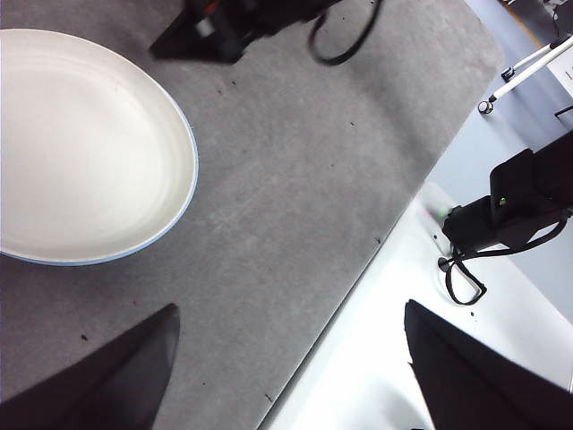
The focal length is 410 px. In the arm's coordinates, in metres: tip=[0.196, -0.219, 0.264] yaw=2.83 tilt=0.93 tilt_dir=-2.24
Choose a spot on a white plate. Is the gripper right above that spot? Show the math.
White plate: pixel (81, 152)
Spot straight below the gripper: (162, 386)
Offset right in the picture ≈ -0.093 m
Offset up in the picture ≈ 0.163 m
Picture right, in the arm's axes = (cos(yaw), sin(yaw)) = (cos(2.83), sin(2.83)) = (-0.952, 0.307)
Picture up, in the arm's axes = (-sin(yaw), cos(yaw)) = (-0.307, -0.952)
Move = offset right × picture right + offset up × picture up = -0.093 × (-0.952, 0.307) + 0.163 × (-0.307, -0.952) = (0.038, -0.184) m
Goal = tip + move = (0.196, -0.219) + (0.038, -0.184) = (0.234, -0.403) m
Length of the move = √(0.038² + (-0.184)²) = 0.188 m
Lined up (within 0.02 m)? 0.188 ≥ 0.02, so no
